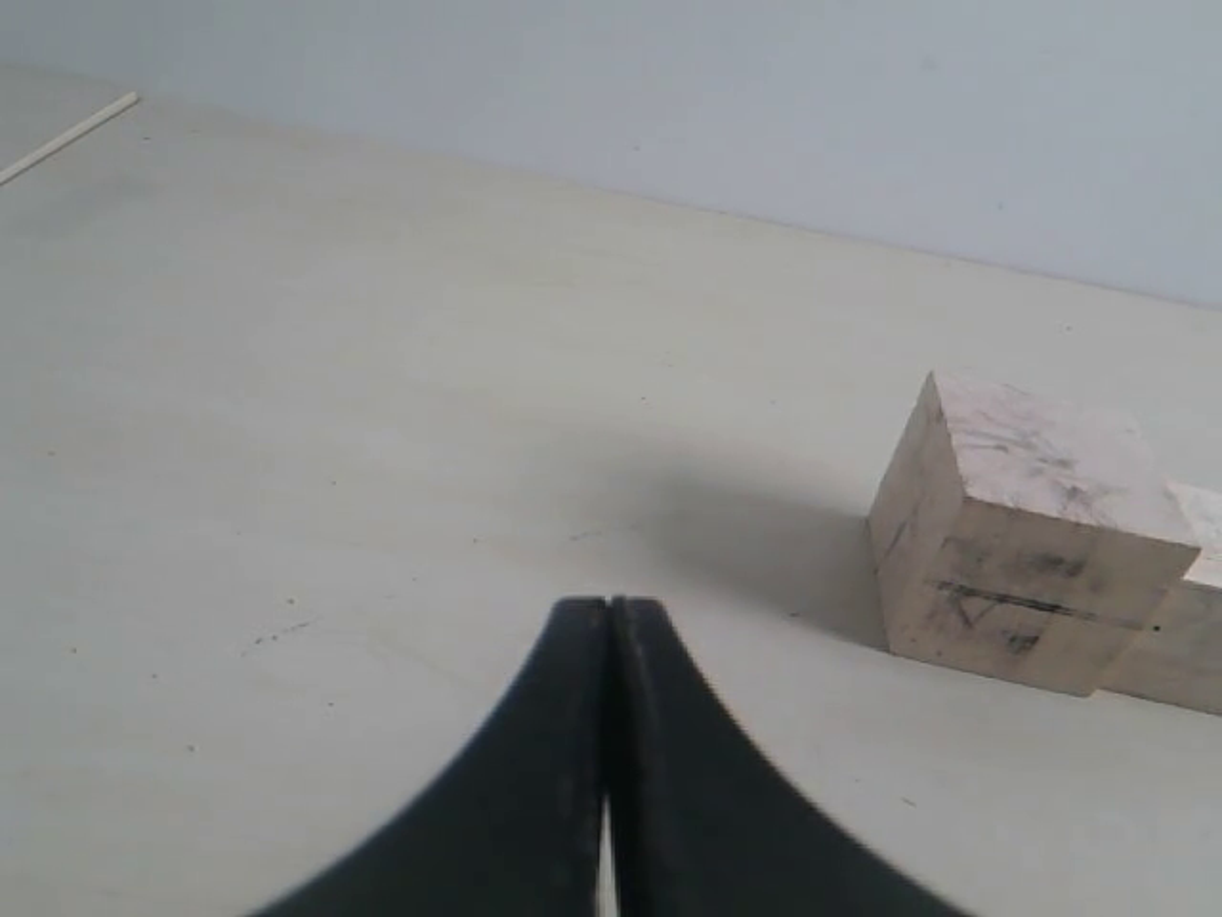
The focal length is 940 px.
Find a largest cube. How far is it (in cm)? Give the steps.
Pixel: (1026, 533)
Opposite edges: (877, 494), (1167, 591)
Size in pixels = √((1167 - 877)² + (591 - 494)²) = 306 px
Real size ≈ 10.8 cm
Distance = focal length · real size / size in pixels = 940 · 10.8 / 306 = 33.2 cm
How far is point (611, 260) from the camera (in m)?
0.58
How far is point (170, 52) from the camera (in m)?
0.67
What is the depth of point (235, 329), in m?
0.46
